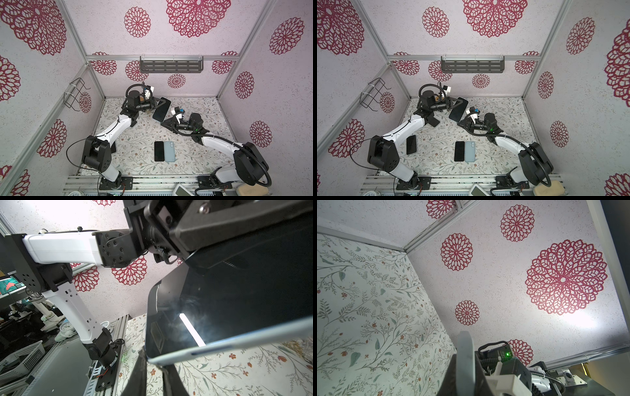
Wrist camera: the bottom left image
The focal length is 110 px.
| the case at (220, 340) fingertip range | 61 millimeters |
